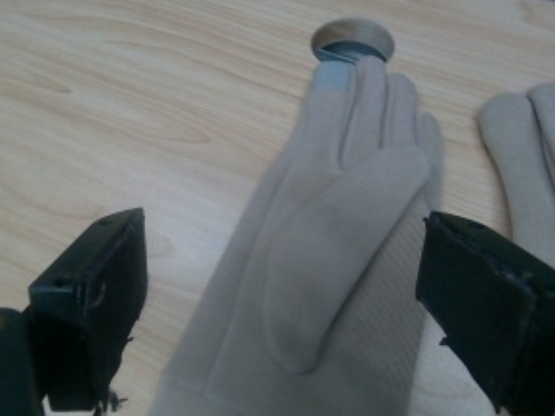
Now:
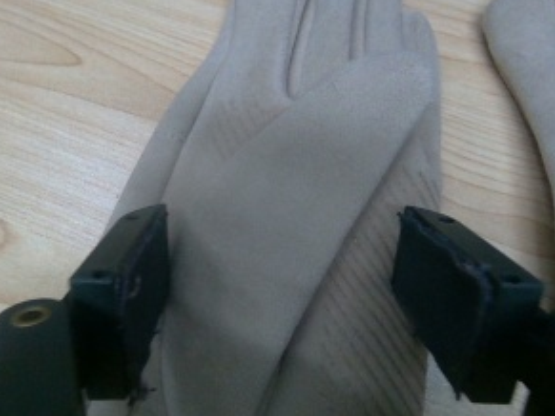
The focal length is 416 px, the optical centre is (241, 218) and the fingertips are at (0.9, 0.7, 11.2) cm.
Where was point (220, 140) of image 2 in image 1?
[297, 194]
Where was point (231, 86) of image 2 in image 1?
[305, 161]
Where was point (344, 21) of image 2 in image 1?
[376, 121]
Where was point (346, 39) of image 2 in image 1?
[377, 132]
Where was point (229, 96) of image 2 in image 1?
[304, 167]
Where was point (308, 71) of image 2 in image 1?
[353, 153]
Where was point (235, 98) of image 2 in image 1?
[307, 169]
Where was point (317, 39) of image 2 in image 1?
[359, 132]
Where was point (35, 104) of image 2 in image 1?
[181, 167]
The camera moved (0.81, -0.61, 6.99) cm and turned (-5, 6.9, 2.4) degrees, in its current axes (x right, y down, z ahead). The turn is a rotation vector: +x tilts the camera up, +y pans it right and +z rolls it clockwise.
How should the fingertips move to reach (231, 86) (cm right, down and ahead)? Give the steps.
Match in image 1: (305, 161)
Lens distortion: small
Corrected for the turn = (305, 161) rotated by (5, -6.9, -2.4) degrees = (252, 123)
Shift in y = 123 - 86 = 37 px
Pixels from centre = 123 - 218 = -95 px
Depth = (focal length * move down - pixels from centre * move ahead) / shift = (416 * (-0.61) - (-95) * 6.99) / 37 = (-253.76 - (-664.05)) / 37 = 410.29 / 37 = 11.1 cm
Right of the camera = (x - centre x) * depth / focal length = (231 - 241) * 11.1 / 416 = -0.3 cm
Down from the camera = (y - centre y) * depth / focal length = (86 - 218) * 11.1 / 416 = -3.5 cm
Offset = (right, down, depth) - fingertips = (-0.3, -3.5, 11.1) - (0.9, 0.7, 11.2) = (-1.2, -4.2, -0.1) cm
Between the fingers? no
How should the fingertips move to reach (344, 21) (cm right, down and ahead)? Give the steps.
Match in image 1: (376, 121)
Lens distortion: small
Corrected for the turn = (376, 121) rotated by (5, -6.9, -2.4) degrees = (320, 81)
Shift in y = 81 - 21 = 60 px
Pixels from centre = 81 - 218 = -137 px
Depth = (focal length * move down - pixels from centre * move ahead) / shift = (416 * (-0.61) - (-137) * 6.99) / 60 = (-253.76 - (-957.63)) / 60 = 703.87 / 60 = 11.7 cm
Right of the camera = (x - centre x) * depth / focal length = (344 - 241) * 11.7 / 416 = 2.9 cm
Down from the camera = (y - centre y) * depth / focal length = (21 - 218) * 11.7 / 416 = -5.5 cm
Offset = (right, down, depth) - fingertips = (2.9, -5.5, 11.7) - (0.9, 0.7, 11.2) = (2.0, -6.2, 0.5) cm
Between the fingers? no
